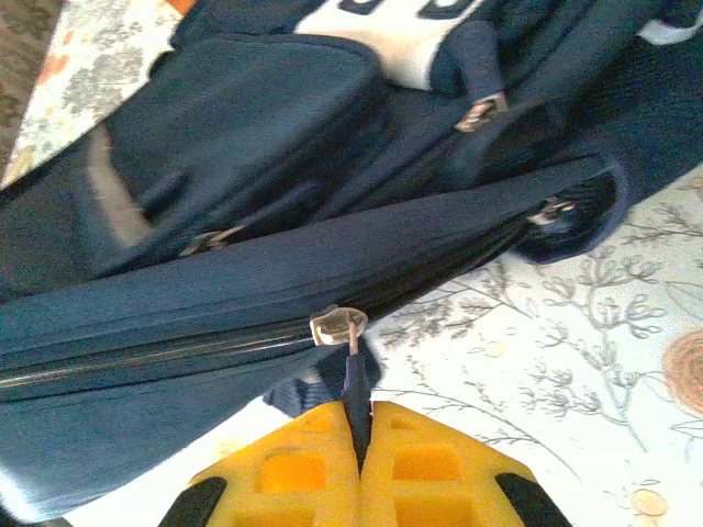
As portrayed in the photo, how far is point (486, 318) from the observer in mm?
242

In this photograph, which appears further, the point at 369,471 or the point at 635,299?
the point at 635,299

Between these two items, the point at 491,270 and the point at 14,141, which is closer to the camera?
the point at 491,270

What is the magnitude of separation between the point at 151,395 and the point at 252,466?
5.8 cm

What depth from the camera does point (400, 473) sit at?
2.78 inches

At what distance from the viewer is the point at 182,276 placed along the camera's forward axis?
0.10 metres

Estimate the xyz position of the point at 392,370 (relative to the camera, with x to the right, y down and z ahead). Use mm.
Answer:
(23, 65, 261)

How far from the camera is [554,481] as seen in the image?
210mm

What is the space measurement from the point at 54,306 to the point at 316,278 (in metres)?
0.07

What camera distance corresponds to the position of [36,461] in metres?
0.12

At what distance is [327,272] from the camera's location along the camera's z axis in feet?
0.33

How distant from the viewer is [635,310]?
209mm

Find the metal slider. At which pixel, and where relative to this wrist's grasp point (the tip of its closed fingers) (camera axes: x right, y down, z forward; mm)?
(335, 325), offset (-6, -22, 4)

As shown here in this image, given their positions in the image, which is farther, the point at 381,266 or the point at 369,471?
the point at 381,266

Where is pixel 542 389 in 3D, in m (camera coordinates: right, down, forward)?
(0.097, 0.065, 0.221)

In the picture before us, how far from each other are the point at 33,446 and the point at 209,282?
0.223 feet

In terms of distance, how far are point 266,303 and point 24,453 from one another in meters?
0.08

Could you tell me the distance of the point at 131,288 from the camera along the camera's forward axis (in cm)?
10.4
